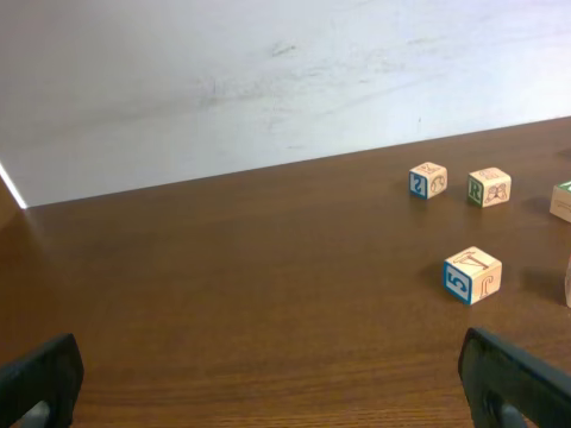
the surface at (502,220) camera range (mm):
397
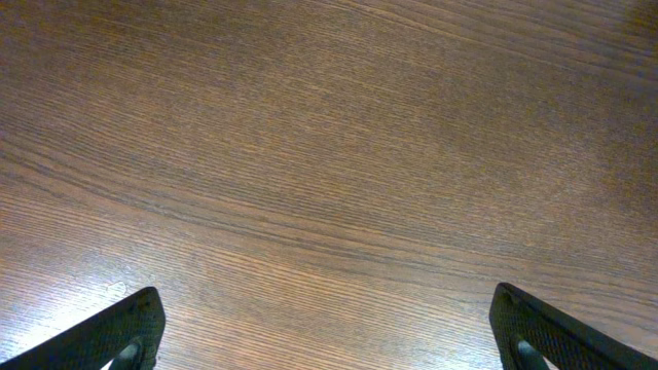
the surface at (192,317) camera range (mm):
226
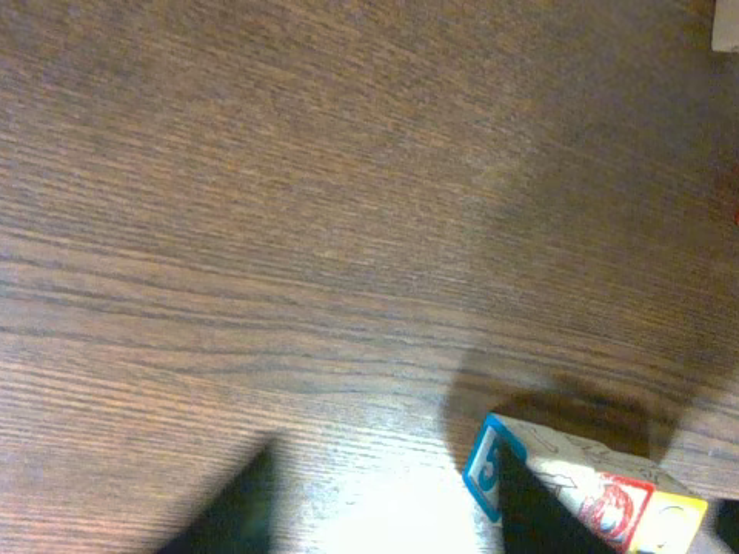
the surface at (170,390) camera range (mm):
163
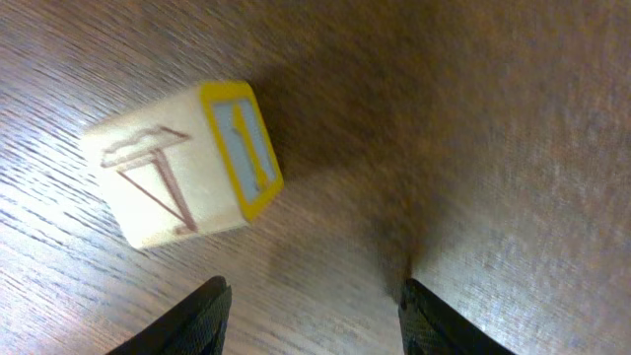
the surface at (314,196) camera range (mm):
93
